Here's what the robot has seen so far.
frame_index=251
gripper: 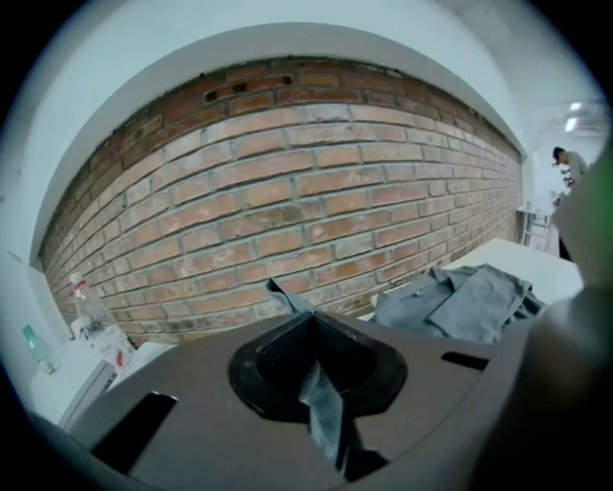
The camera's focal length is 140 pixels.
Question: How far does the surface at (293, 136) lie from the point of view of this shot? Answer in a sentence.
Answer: In camera coordinates, the surface at (293, 136) has a depth of 28.8 centimeters.

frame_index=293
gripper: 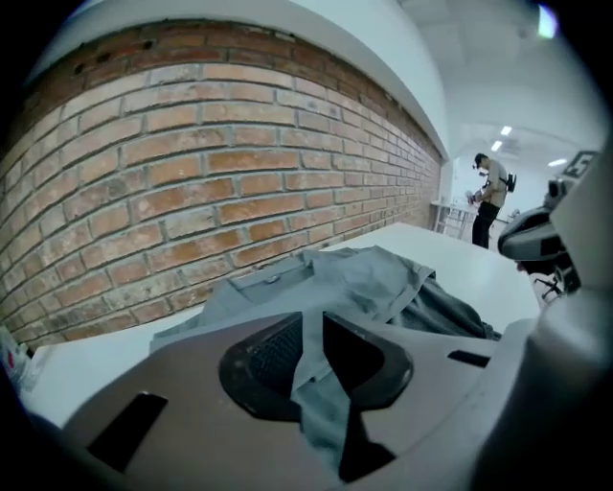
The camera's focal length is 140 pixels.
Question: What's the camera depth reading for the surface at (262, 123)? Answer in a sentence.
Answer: The surface at (262, 123) has a depth from the camera of 28.2 centimeters.

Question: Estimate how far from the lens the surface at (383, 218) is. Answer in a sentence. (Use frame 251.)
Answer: The camera is separated from the surface at (383, 218) by 37.2 centimeters.

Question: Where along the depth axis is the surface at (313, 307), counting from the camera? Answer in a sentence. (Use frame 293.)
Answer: The surface at (313, 307) has a depth from the camera of 20.5 centimeters.

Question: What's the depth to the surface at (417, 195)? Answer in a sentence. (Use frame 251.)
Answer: The distance from the camera to the surface at (417, 195) is 37.6 centimeters.

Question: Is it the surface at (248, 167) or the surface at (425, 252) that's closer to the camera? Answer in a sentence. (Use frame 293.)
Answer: Comparing how far the surface at (248, 167) and the surface at (425, 252) are from the camera, the nearer is the surface at (248, 167).

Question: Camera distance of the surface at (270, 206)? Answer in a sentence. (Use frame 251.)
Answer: The surface at (270, 206) appears at a camera distance of 31.7 centimeters.

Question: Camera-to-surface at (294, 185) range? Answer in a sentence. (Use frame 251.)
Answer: From the lens, the surface at (294, 185) is about 31.5 centimeters away.

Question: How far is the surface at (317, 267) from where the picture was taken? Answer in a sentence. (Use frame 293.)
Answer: Along the camera's viewing axis, the surface at (317, 267) is 29.4 centimeters out.

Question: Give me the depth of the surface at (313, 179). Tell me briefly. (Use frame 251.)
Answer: The surface at (313, 179) is at a depth of 31.9 centimeters.

